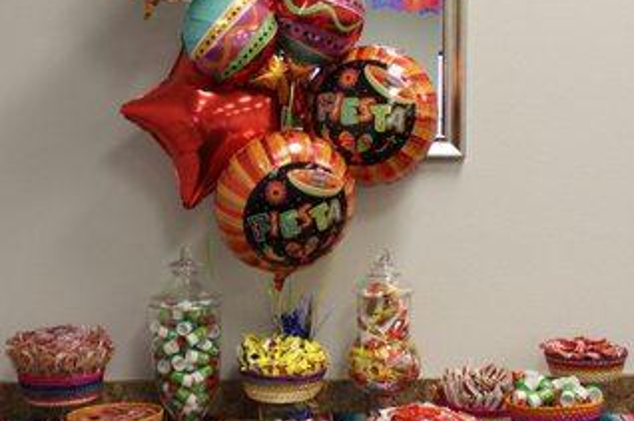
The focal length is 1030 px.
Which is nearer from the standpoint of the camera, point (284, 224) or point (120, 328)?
point (284, 224)

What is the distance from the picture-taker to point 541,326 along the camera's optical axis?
245 centimetres

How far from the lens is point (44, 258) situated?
7.93 ft

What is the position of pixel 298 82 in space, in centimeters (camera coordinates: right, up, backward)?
(-4, 28, -223)

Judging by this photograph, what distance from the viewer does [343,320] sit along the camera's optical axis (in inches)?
95.5

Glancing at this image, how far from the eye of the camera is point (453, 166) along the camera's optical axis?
242cm

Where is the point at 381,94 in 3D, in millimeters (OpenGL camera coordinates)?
(137, 244, -2174)

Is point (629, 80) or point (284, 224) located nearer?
point (284, 224)

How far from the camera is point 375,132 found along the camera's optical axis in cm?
218

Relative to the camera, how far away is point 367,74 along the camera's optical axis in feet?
7.16

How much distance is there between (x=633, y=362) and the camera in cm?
247

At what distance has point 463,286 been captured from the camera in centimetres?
244

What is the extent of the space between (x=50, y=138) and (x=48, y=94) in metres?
0.10

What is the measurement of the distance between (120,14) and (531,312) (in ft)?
3.90

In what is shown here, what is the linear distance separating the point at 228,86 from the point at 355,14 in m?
0.30

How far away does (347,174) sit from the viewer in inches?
85.2

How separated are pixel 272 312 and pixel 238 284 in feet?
0.34

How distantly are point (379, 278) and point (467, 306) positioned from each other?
263 mm

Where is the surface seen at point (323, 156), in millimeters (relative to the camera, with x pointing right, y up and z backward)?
(14, 110, -2095)

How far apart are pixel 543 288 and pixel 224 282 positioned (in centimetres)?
75
